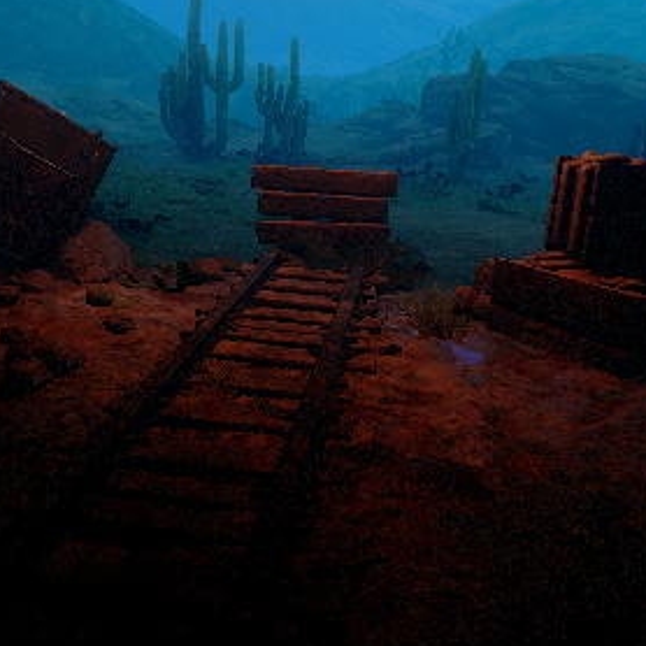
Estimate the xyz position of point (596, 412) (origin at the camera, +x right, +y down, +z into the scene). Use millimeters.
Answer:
(1260, 419, 3554)

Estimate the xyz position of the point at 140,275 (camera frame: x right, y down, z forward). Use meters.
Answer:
(-1.49, -0.38, 5.96)

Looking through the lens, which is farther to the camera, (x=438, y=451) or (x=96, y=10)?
(x=96, y=10)

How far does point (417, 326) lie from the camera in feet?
15.2

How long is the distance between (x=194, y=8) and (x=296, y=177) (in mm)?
20587

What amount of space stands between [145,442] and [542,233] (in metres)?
11.0

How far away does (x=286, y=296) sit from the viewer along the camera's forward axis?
5.16 meters

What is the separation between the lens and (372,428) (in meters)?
3.23

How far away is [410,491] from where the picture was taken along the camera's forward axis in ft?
9.00

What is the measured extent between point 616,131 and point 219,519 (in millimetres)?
31452

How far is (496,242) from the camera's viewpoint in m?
11.4

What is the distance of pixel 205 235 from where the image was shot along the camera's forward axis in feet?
34.2

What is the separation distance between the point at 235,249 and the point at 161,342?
220 inches

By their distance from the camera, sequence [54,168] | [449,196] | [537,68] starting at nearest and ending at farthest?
[54,168], [449,196], [537,68]

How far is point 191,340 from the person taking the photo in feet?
12.6

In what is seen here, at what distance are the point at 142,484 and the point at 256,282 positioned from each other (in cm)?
289

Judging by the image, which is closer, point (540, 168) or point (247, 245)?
point (247, 245)

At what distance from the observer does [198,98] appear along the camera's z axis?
2474cm

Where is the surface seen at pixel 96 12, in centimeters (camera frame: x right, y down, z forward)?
(-1686, -2299, 5419)

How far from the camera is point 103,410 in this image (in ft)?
10.4

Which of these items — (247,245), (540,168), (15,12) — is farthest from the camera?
(15,12)

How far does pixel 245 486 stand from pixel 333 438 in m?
0.53

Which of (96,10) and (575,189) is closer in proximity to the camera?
(575,189)
